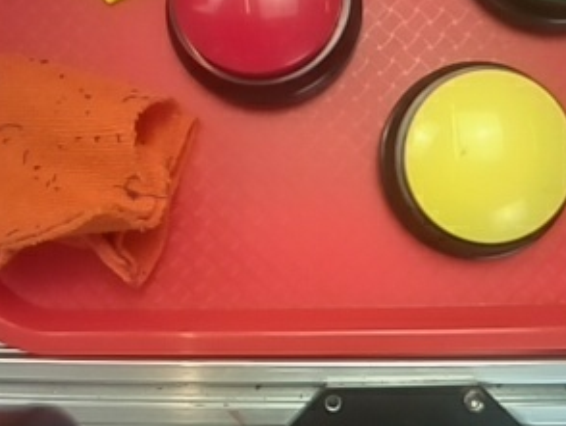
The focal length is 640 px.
1. Depth estimate for the rag at (49, 166), please. Give it in millimetres.
280
2. Straight-line distance, the rag at (49, 166) to the surface at (422, 108) in millimetres?
162
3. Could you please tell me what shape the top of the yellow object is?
The top of the yellow object is round and gently domed.
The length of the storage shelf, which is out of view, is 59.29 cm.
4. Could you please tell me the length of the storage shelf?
59.29 cm
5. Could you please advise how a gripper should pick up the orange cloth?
Pinch a raised fold and lift gently.
6. Give me the depth of the surface at (116, 293). Give it in millimetres.
303
7. distance camera the surface at (181, 101)
Give it in millimetres.
302
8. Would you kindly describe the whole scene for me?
A red tray with a raised rim holds an orange cloth with dark specks on the left, and red and yellow domed push buttons with dark bases. Part of another dark object shows at the top right. Below the tray are a silvery metal surface and a black bracket-like part with fasteners.
